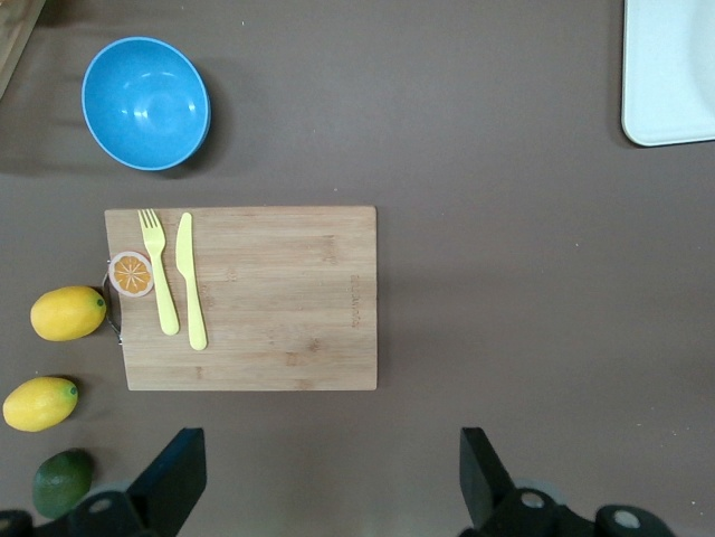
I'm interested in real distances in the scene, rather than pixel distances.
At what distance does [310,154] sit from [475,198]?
20.6 cm

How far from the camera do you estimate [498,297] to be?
1.807ft

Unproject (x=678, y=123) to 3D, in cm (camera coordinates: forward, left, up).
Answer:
(50.2, -37.2, 17.5)

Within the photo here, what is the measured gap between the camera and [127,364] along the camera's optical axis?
0.56 meters

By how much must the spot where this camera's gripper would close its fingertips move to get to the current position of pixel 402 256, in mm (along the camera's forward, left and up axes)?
(377, -62, 83)

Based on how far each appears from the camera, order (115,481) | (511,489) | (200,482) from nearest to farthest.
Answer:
(511,489), (200,482), (115,481)

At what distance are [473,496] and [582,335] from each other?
498mm

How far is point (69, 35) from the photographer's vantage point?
1.613 ft

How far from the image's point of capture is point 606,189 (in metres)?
0.52

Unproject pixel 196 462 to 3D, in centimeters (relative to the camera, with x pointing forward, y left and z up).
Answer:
(14.4, 5.5, -6.3)

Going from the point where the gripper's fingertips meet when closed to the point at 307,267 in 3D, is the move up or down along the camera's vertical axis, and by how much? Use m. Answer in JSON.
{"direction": "up", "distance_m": 0.069}

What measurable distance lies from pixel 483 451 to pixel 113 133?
20.11 inches

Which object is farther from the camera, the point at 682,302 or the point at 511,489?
the point at 682,302

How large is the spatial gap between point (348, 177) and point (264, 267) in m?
0.15

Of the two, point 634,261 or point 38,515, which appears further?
point 38,515

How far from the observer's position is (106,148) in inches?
18.37

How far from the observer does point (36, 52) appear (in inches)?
19.50

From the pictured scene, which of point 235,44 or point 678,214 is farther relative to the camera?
point 678,214

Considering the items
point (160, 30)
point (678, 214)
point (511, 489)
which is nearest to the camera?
point (511, 489)

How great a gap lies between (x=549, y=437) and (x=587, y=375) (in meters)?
0.10

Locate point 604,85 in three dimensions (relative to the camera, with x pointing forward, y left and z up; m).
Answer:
(0.498, -0.283, 0.218)

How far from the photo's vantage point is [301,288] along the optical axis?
0.54 meters

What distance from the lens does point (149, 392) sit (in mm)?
581

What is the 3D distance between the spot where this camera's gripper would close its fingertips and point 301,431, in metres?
0.46

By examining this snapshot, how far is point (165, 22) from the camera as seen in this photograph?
0.49 metres

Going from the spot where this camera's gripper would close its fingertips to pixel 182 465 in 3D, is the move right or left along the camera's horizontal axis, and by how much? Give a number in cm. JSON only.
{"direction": "left", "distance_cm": 4.4}

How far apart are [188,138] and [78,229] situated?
19.0 centimetres
